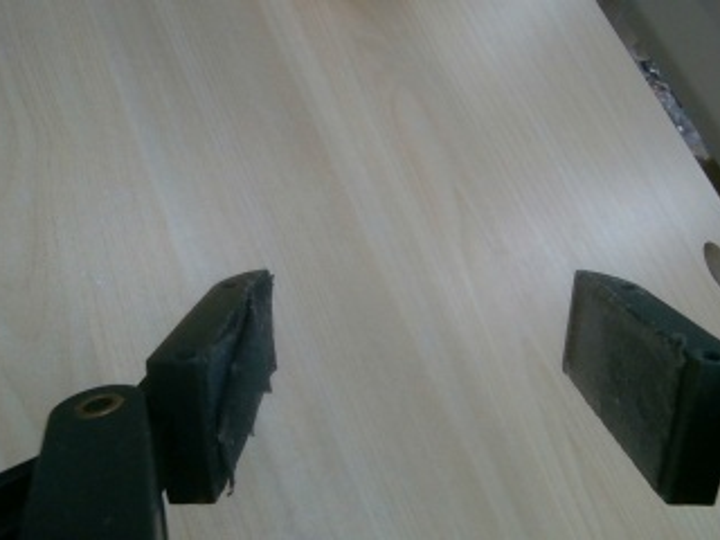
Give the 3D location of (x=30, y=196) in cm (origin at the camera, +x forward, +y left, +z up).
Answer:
(16.8, 11.2, 2.5)

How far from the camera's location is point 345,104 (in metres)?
0.251

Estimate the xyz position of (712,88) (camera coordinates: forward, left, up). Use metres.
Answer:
(0.969, -0.719, 0.370)

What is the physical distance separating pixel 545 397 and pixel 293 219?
0.480 ft

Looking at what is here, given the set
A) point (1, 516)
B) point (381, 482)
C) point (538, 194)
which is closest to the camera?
point (1, 516)

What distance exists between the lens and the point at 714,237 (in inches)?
15.37

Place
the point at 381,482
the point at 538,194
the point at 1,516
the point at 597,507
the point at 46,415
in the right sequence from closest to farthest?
the point at 1,516 < the point at 46,415 < the point at 381,482 < the point at 597,507 < the point at 538,194

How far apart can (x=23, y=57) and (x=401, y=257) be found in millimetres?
169

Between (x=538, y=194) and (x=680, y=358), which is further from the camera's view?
(x=538, y=194)

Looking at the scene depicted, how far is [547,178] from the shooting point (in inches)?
11.98

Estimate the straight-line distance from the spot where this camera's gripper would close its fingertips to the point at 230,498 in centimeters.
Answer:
9.8

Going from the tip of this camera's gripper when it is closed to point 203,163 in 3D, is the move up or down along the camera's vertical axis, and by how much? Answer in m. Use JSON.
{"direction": "up", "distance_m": 0.053}

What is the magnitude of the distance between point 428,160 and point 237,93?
0.102 meters

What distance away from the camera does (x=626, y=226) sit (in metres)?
0.329

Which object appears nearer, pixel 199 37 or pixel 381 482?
pixel 381 482

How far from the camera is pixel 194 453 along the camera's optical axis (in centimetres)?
7.1

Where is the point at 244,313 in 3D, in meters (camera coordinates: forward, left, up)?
(0.086, 0.020, -0.008)

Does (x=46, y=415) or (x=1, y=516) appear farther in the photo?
(x=46, y=415)

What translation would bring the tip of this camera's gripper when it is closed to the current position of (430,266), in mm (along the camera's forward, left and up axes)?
(122, -22, 10)

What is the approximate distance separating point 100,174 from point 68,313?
54mm

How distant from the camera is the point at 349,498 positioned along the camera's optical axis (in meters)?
0.176

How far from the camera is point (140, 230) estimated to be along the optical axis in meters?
0.180

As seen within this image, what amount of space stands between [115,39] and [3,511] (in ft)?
0.656

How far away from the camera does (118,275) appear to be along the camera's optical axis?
0.171 metres

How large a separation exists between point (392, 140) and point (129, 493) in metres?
0.226

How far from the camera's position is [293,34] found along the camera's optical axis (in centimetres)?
25.4

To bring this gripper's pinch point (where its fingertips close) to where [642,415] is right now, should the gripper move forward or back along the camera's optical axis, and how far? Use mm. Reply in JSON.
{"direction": "back", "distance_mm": 36}
